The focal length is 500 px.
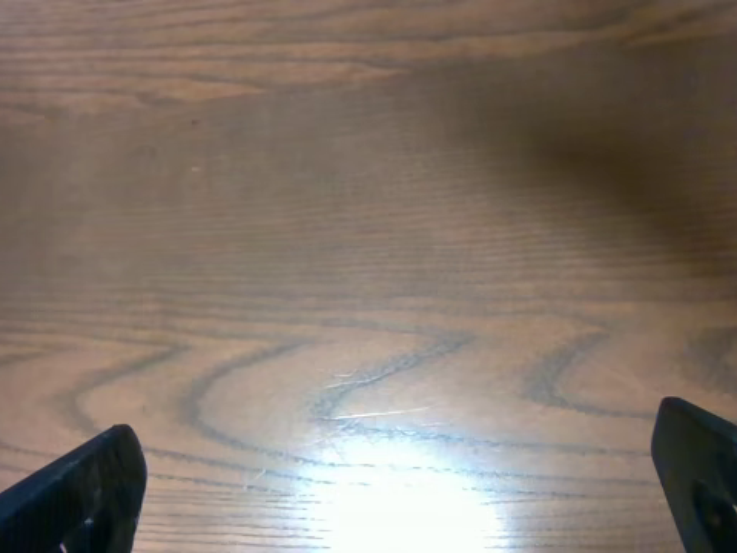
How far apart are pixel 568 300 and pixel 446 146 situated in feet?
0.41

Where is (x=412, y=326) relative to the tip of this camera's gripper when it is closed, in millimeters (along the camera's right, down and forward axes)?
(26, -2, 226)

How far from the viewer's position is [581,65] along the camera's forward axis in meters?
0.32

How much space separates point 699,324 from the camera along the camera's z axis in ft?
0.94

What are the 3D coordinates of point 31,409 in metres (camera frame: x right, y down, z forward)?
(-0.249, 0.098, 0.374)

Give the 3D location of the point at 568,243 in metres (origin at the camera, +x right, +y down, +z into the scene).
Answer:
(0.125, -0.021, 0.306)

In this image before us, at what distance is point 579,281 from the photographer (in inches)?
11.89

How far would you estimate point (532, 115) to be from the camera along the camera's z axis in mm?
318

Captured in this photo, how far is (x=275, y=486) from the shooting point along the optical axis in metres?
0.33

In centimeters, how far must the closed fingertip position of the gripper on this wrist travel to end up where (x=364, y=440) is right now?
23.6

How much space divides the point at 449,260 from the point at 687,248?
142mm

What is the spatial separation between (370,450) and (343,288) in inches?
4.18

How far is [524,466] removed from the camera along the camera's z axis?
0.978 ft

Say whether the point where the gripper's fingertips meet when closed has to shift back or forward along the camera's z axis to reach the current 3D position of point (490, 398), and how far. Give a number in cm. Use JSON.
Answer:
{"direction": "forward", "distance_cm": 21.1}

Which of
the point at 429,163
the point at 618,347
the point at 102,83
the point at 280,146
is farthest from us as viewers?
the point at 102,83

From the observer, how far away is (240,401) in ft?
1.11

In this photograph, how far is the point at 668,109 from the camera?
0.30 meters

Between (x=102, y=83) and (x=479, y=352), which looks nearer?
(x=479, y=352)

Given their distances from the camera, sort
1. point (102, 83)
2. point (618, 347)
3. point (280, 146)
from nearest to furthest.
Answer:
point (618, 347) → point (280, 146) → point (102, 83)

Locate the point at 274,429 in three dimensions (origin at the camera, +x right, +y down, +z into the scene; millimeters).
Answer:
(-62, 101, 333)

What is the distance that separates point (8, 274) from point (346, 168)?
10.88 inches

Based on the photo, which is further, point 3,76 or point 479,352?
point 3,76

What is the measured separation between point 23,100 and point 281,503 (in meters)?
0.37

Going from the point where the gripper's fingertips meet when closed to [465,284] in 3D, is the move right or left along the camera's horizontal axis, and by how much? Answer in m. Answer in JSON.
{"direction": "right", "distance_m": 0.060}

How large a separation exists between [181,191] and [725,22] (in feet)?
1.23

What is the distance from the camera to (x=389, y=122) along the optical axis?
338 millimetres

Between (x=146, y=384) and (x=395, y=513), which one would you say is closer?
(x=395, y=513)
